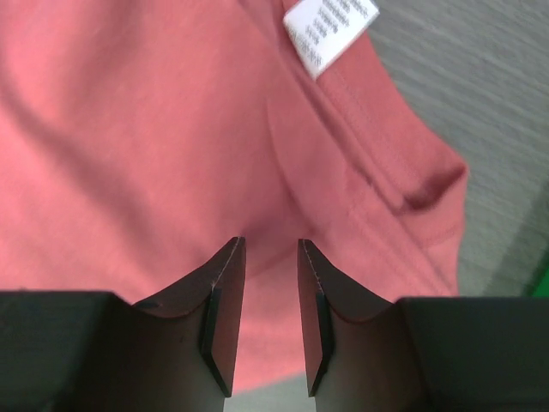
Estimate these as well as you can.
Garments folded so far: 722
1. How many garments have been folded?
722 garments
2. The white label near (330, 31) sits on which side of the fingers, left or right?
right
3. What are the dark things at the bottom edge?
They are the two jaws of the gripper.
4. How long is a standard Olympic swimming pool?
A standard Olympic swimming pool is 50 metres long.
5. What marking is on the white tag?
Lines of dark printed text
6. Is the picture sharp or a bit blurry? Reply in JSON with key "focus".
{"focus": "a bit blurry"}
